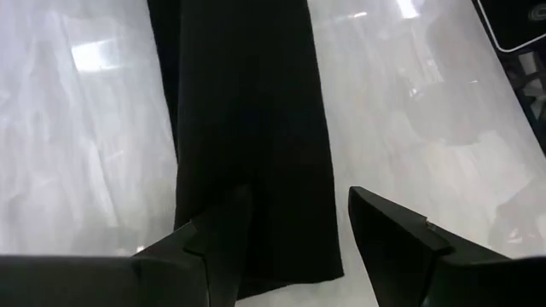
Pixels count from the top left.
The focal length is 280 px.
Determine whether point (1, 100) is positioned at a distance of less than 9 inches from the camera. Return JSON.
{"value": true}
Say the depth of point (531, 126). Use inches. A rough figure will do. Return JSON.
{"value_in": 6}
Between point (520, 83) and point (487, 195), what's the distance? Use inches. A rough figure will do. Return JSON.
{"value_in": 3}
what is distance of point (380, 112) to the camera
Use inches. A rough figure will do. Return JSON.
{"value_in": 5}
